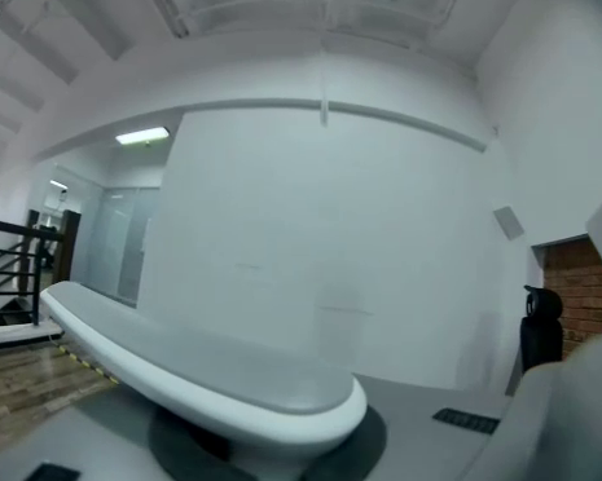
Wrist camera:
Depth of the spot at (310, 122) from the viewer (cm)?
116.3 cm
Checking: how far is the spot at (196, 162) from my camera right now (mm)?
1087 mm
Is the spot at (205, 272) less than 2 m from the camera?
yes
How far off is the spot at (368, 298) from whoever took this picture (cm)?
96.4 cm
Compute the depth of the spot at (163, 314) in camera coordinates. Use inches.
35.3 in
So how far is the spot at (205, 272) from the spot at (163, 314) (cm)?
38.0 cm
